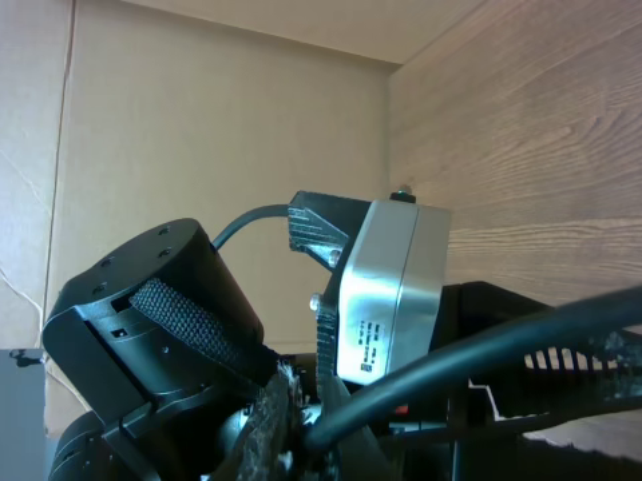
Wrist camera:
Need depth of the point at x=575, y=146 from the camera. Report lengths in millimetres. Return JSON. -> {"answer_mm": 545}
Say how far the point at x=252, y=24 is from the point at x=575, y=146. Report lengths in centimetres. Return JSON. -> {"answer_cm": 61.8}
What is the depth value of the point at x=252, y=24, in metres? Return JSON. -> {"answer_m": 0.836}
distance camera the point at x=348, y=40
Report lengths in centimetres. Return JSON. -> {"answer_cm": 86.7}
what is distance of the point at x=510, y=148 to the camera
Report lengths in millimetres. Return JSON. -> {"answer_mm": 649}
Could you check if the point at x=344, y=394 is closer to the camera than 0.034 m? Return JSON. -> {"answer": false}
